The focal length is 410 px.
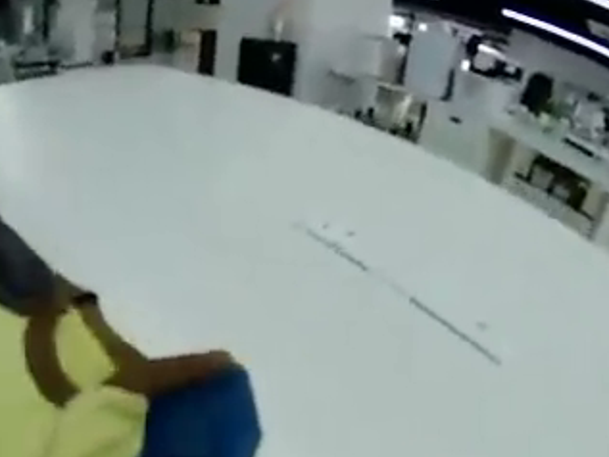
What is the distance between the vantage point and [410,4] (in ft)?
17.464

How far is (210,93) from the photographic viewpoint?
117.9 cm

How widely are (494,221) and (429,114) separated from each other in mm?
1817

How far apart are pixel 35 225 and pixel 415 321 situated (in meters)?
0.444

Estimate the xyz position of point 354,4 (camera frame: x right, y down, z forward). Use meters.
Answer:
(0.482, -1.829, 2.941)

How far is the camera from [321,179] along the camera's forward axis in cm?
66.3

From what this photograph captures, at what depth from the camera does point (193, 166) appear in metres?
0.627

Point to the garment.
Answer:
[27,413]

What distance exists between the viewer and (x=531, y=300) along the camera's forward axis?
0.470 metres

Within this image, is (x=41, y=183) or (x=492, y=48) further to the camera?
(x=492, y=48)

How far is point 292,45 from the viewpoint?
263.5 centimetres

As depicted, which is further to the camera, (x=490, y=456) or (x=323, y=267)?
(x=323, y=267)

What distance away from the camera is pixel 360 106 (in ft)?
9.802

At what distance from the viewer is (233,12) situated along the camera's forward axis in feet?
10.133

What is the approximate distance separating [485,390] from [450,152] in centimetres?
217.6

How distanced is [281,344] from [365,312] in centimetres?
10.1

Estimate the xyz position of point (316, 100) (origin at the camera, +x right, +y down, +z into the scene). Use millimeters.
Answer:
(114, -978, 3001)

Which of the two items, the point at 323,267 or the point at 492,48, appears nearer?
the point at 323,267
